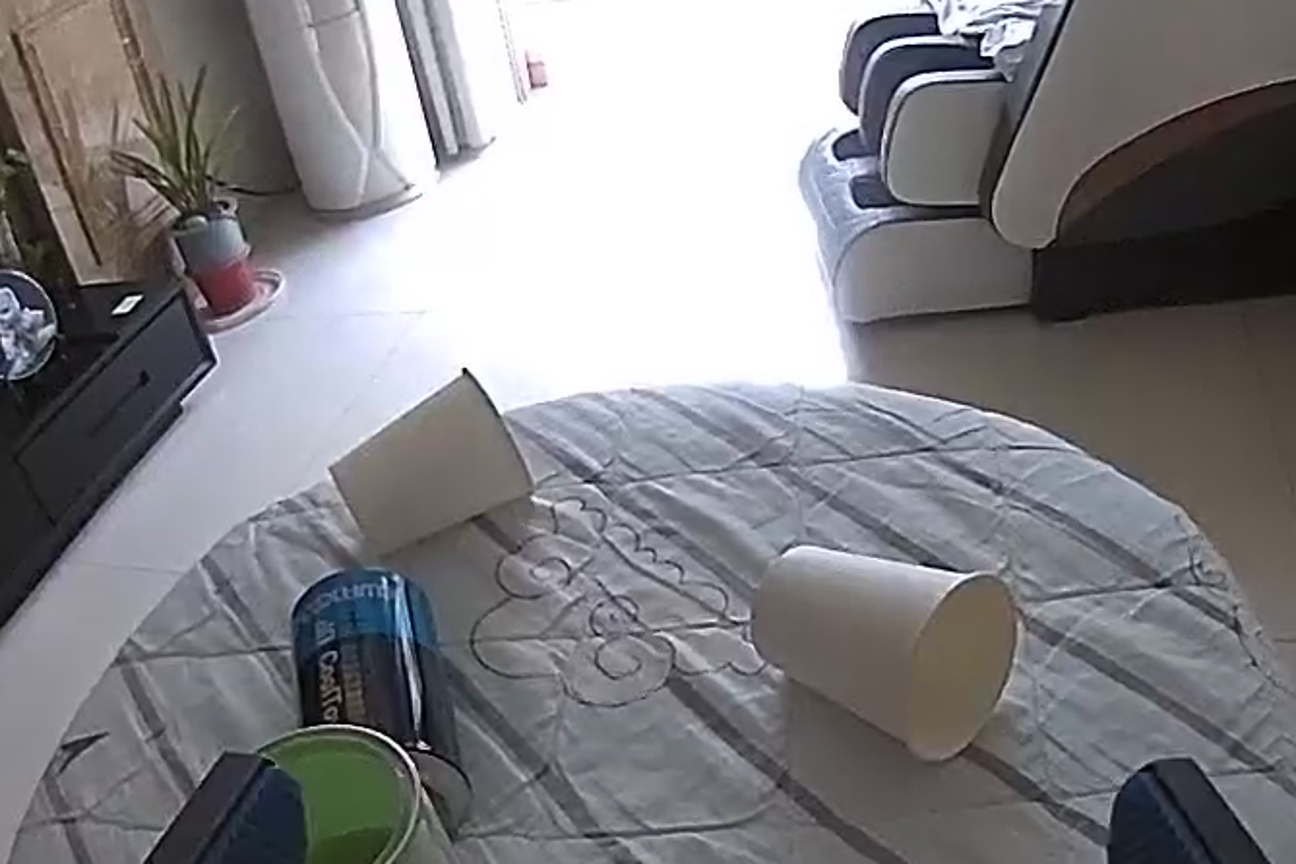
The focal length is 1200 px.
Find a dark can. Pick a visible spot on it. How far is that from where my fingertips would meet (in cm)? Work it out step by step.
Where the fingertips would meet: pixel (711, 792), depth ≈ 12.9 cm
Dark can: pixel (361, 624), depth ≈ 47.2 cm
Ahead = object depth - fingertip depth = 47.2 - 12.9 = 34.3 cm
Right of the fingertips ≈ -14.0 cm
Down from the fingertips ≈ 2.9 cm
Straight-line distance = sqrt(ahead^2 + right^2 + down^2) = sqrt(34.3^2 + (-14.0)^2 + 2.9^2) = 37.2 cm
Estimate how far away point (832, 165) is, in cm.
216.6
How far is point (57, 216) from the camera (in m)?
2.150
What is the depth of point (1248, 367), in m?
1.807
